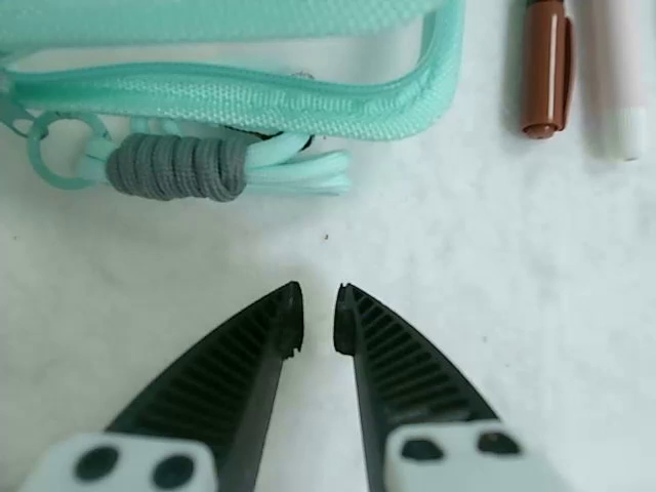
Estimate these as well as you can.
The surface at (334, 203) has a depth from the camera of 7 inches.
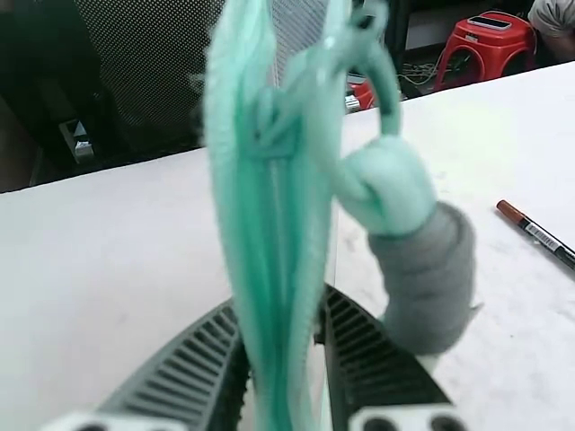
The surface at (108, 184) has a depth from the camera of 16 inches.
